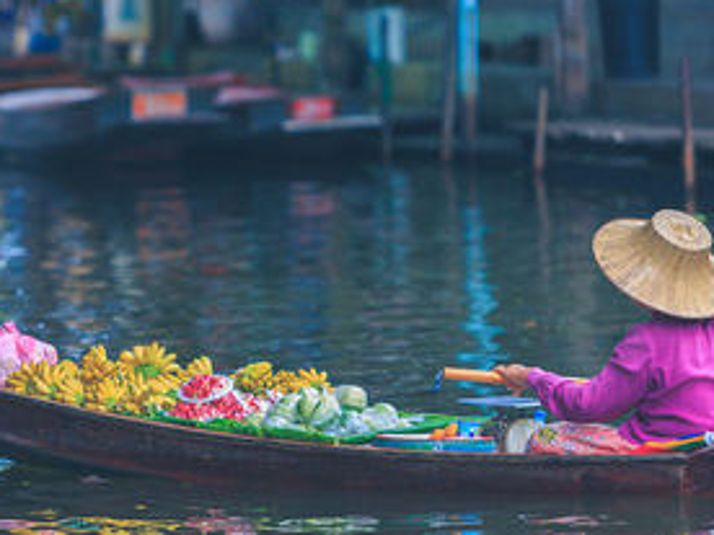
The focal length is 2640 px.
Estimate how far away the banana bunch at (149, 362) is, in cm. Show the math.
Endpoints: (122, 363), (177, 357)
Actual size ≈ 25.1 cm
Size in the image = √((177 - 122)² + (363 - 357)²) = 55 px
Depth = focal length × actual size / size in the image = 2640 × 25.1 / 55 = 1204.8 cm
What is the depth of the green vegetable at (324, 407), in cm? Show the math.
Endpoints: (326, 389), (326, 429)
Actual size ≈ 17.1 cm
Size in the image = 429 - 389 = 40 px
Depth = focal length × actual size / size in the image = 2640 × 17.1 / 40 = 1128.6 cm
